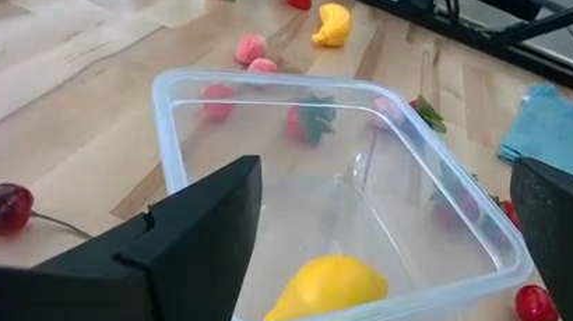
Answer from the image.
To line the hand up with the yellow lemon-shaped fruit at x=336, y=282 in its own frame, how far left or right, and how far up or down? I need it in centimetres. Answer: 1.6 cm left, 9.5 cm down
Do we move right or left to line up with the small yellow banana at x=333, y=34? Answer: Left
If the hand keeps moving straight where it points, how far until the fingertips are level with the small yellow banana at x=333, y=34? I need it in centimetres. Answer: Approximately 43.5 cm
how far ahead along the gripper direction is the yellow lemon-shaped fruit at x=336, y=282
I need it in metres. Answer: Approximately 0.069 m
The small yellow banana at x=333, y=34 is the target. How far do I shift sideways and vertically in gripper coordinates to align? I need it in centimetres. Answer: 2.9 cm left, 5.8 cm down
